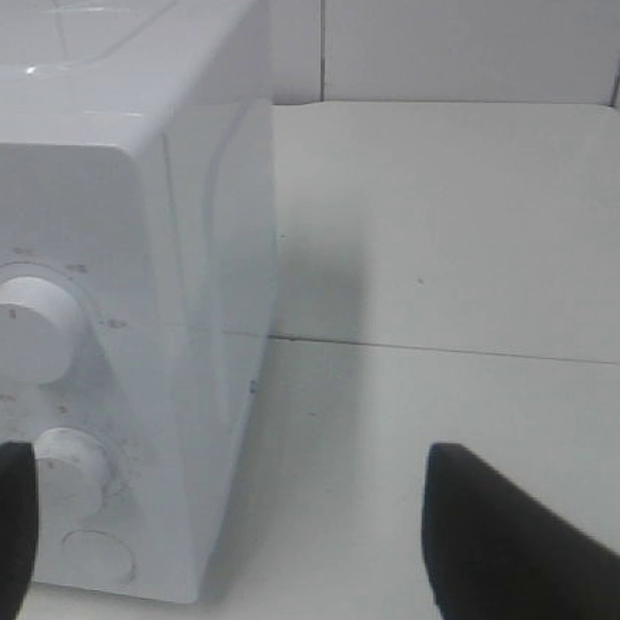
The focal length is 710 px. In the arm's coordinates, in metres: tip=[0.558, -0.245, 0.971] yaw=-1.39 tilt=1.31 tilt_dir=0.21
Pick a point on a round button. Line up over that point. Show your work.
Round button: pixel (100, 558)
Going straight down, the gripper lands: below the image
Error right in the image ~ -0.079 m
Error up in the image ~ 0.126 m
Image right, in the arm's axes = (cos(yaw), sin(yaw)) = (cos(-1.39), sin(-1.39)) = (0.180, -0.984)
Image up, in the arm's axes = (-sin(yaw), cos(yaw)) = (0.984, 0.180)
Move = error right * image right + error up * image up = -0.079 * (0.180, -0.984) + 0.126 * (0.984, 0.180) = (0.110, 0.100) m
Target = tip + move = (0.558, -0.245) + (0.110, 0.100) = (0.668, -0.145) m
Distance to move = sqrt(0.110**2 + 0.100**2) = 0.149 m
Already lined up (within 0.02 m)? 0.149 >= 0.02, so no
